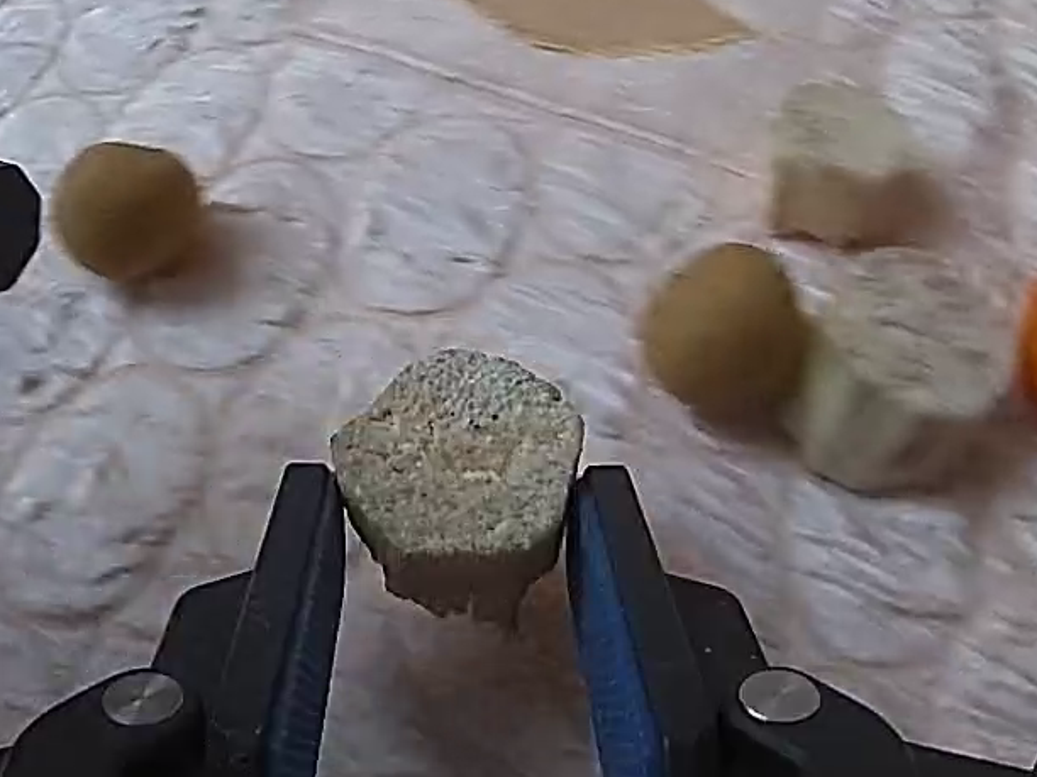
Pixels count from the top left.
### With the gripper camera view in mind, would the pale speckled chunk be wider than 5.3 centimeters?
no

### On screen, must the pale speckled chunk move down or up to reach the brown fruit at pixel 133,207?
up

### To get to the brown fruit at pixel 133,207 in this view, which way must the pale speckled chunk slide, left or right?
left

